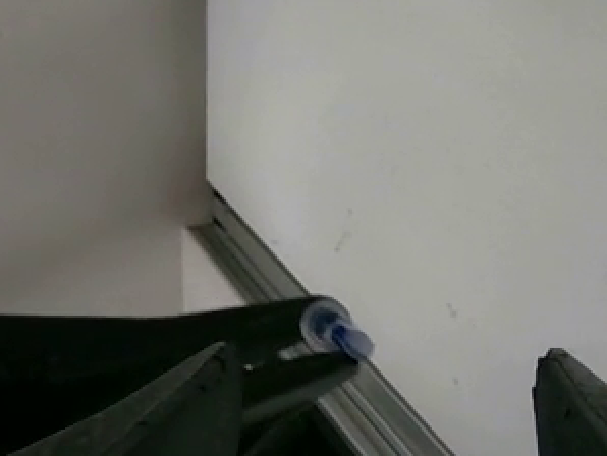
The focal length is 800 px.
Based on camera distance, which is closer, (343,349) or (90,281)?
(343,349)

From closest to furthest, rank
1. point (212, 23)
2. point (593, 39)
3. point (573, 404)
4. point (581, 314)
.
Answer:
1. point (573, 404)
2. point (593, 39)
3. point (581, 314)
4. point (212, 23)

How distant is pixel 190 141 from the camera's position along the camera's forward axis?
810 mm

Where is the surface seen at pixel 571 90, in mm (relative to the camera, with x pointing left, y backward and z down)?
(-112, -325, -58)

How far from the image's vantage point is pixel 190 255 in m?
0.835

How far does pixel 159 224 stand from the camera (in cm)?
83.7

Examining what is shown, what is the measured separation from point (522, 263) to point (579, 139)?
7.2 centimetres

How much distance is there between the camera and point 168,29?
0.754 metres

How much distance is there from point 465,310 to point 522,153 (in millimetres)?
100

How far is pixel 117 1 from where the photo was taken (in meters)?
0.728

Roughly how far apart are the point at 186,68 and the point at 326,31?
0.289 meters

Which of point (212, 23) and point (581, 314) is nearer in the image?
point (581, 314)

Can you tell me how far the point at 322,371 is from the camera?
0.618 feet

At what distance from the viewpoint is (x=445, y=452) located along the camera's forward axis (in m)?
0.460

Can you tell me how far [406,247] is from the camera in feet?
1.525

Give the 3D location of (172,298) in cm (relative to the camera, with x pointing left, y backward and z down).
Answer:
(13.8, -88.0, 7.6)

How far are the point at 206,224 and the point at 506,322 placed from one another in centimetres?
49.8

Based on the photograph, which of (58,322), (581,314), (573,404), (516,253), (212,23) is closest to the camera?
(573,404)

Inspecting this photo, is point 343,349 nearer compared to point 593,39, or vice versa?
point 343,349

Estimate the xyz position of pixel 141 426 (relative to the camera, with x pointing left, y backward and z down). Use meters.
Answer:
(0.020, -0.104, 0.025)

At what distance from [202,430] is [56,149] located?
0.677 meters

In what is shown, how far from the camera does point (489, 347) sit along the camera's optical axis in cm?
40.3

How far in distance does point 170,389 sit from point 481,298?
30.5 cm
